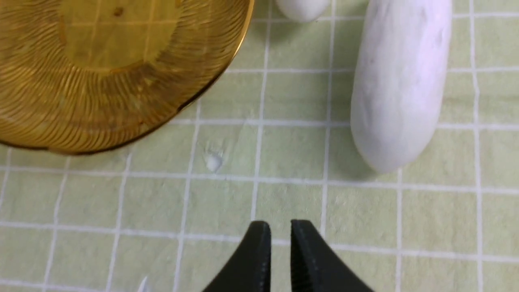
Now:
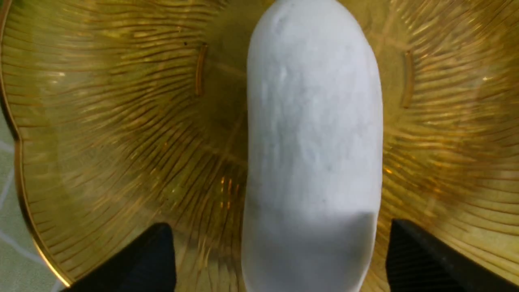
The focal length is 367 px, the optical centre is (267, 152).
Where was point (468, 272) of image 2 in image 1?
on the gripper
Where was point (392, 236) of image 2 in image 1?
on the gripper
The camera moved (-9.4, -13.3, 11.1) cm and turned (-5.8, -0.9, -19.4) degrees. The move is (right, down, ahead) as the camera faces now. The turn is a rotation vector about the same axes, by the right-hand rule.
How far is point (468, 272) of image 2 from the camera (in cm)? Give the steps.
Match in image 1: it moves with the camera, so can't triangulate
Depth ≈ 8.2 cm
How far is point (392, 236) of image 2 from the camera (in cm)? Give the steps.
Match in image 1: it moves with the camera, so can't triangulate
Depth ≈ 11.3 cm
